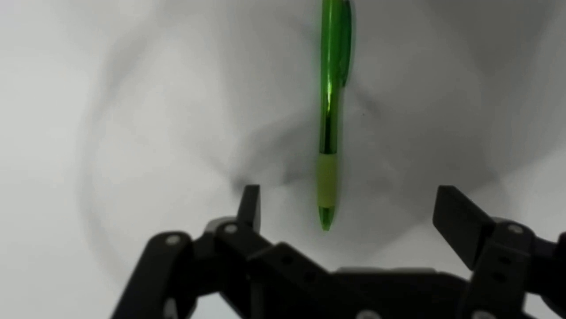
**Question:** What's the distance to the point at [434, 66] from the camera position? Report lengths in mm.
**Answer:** Depth: 164 millimetres.

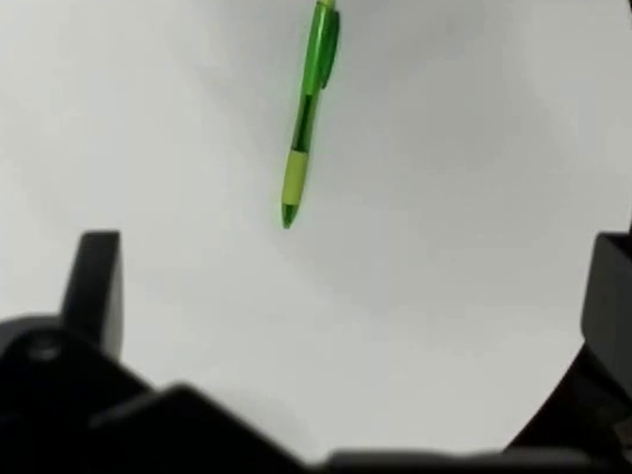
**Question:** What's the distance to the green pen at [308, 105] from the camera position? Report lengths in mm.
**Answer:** Depth: 456 millimetres.

